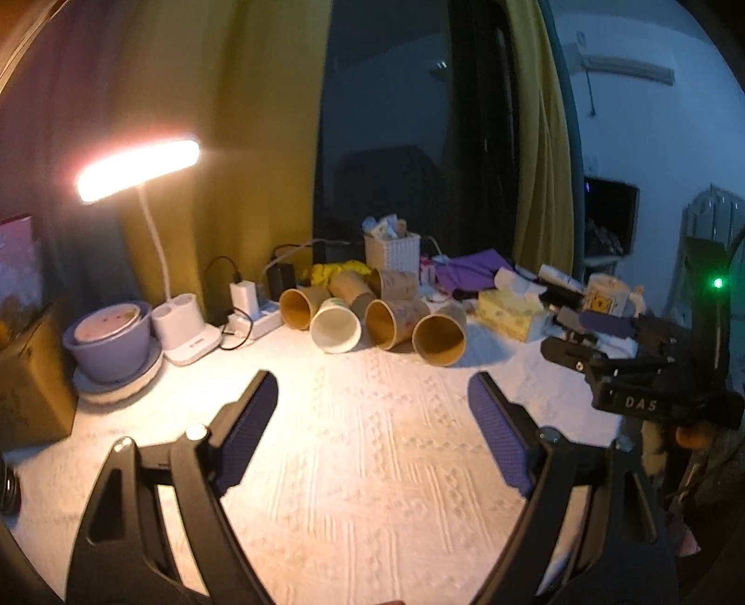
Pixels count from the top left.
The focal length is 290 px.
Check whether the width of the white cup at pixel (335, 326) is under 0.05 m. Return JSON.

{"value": false}

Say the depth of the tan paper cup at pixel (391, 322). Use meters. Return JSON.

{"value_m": 0.425}

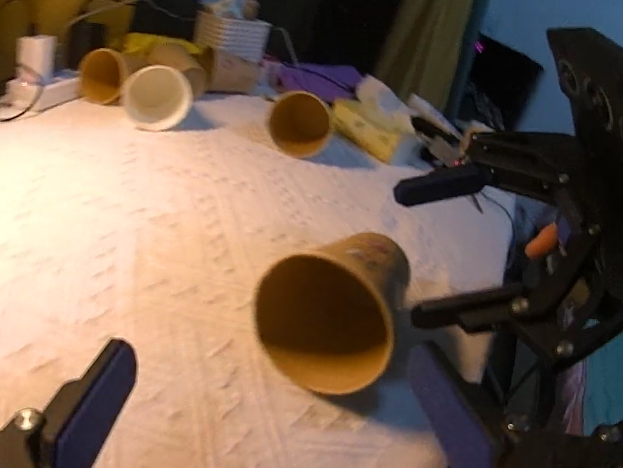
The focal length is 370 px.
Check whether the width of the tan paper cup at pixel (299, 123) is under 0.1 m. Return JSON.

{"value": true}

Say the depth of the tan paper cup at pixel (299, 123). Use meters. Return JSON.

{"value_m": 0.395}

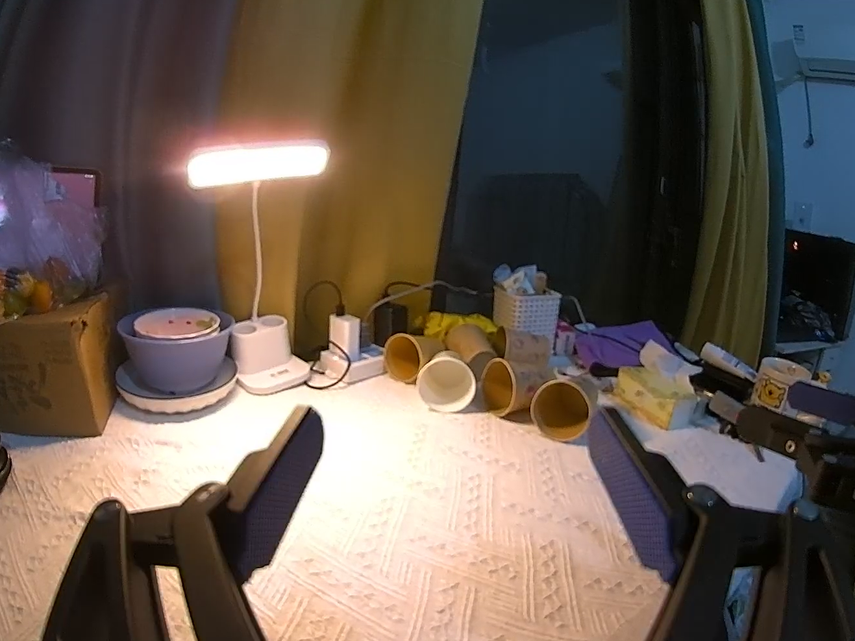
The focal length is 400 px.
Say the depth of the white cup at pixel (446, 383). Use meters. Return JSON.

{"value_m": 0.497}

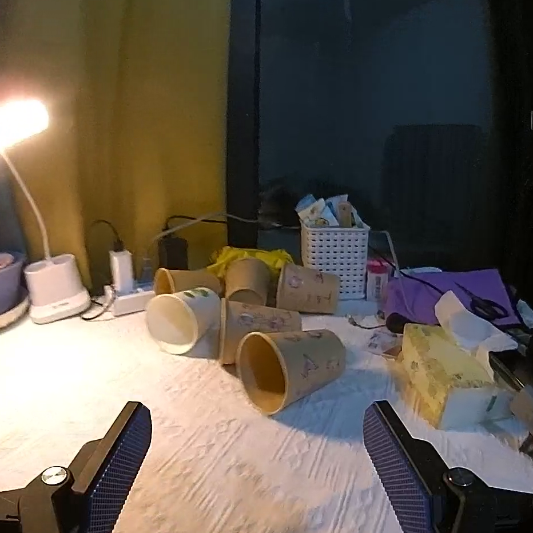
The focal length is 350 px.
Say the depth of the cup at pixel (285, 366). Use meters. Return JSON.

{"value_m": 0.272}

